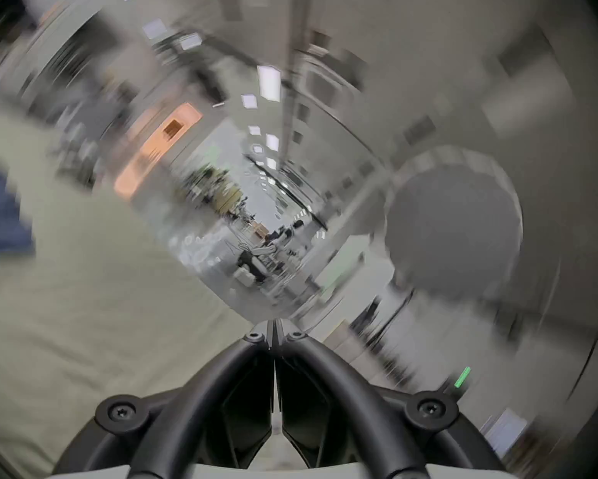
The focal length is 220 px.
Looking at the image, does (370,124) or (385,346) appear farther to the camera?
(385,346)

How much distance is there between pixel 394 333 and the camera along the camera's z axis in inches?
323.00

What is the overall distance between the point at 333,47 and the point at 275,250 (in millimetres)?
4989

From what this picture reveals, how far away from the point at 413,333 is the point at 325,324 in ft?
21.697

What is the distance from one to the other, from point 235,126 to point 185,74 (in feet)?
8.818

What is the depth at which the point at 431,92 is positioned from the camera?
10.529ft

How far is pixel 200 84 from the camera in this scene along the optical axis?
18.253ft

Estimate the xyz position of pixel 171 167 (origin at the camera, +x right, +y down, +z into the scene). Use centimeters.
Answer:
(-421.7, -237.8, 615.7)

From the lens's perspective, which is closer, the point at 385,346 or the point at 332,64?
the point at 332,64

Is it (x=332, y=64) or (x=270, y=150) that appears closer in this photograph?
(x=332, y=64)

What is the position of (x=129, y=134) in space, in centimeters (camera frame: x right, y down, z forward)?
(-561.1, -344.8, 520.6)

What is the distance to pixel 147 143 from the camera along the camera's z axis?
5581mm

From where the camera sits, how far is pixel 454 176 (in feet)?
3.055

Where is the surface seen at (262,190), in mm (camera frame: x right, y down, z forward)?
(-1303, -1778, 7643)

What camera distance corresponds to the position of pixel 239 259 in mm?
4136

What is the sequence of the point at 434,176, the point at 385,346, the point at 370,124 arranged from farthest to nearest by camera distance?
the point at 385,346 → the point at 370,124 → the point at 434,176

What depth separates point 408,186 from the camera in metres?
1.121

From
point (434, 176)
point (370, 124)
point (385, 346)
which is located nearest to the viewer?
point (434, 176)

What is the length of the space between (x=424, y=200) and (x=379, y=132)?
17.671ft

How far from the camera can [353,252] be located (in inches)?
171.59

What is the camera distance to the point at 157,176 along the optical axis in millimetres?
4541

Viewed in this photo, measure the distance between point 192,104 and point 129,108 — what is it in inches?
87.31

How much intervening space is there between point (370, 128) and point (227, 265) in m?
5.264
